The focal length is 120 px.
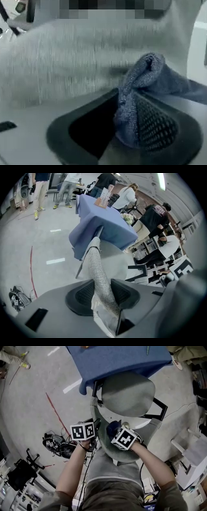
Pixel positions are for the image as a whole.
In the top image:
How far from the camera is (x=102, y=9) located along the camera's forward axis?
9.3 centimetres

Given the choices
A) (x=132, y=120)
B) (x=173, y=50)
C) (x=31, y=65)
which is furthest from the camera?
(x=173, y=50)

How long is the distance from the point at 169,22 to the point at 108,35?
0.272ft

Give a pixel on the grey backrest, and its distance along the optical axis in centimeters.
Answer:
(72,58), 9.1 centimeters

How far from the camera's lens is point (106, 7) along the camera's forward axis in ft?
0.30

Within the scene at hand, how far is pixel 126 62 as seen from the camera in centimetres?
10.7

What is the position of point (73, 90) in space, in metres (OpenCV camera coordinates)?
(-0.022, 0.006, 0.095)

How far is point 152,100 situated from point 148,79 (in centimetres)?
1.9

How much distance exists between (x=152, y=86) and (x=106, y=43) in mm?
54

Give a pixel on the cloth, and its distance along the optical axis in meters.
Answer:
(129, 102), 0.108 meters

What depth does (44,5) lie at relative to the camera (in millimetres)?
91

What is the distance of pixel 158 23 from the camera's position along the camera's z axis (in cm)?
11.1

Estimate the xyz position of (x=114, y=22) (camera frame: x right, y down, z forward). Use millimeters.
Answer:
(9, -53, 98)

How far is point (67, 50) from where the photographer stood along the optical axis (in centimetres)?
9.0

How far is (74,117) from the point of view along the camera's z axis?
0.08m

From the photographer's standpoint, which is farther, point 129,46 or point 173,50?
point 173,50

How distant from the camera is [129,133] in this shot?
0.11 m

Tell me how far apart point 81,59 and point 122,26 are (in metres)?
0.05
